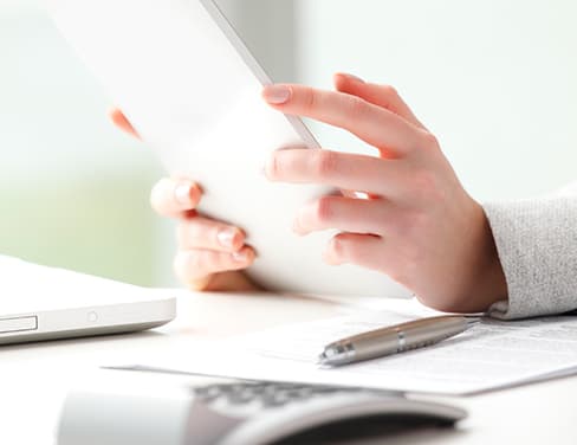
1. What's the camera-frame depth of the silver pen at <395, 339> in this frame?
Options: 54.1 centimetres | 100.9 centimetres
100.9 centimetres
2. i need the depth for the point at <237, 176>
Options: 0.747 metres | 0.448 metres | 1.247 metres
1.247 metres
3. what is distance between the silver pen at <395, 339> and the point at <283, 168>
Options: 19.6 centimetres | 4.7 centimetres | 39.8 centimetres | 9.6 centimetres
19.6 centimetres
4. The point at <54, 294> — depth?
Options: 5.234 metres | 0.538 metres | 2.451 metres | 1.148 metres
1.148 metres
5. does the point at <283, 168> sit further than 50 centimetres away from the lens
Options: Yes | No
Yes
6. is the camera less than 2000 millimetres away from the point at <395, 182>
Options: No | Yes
Yes
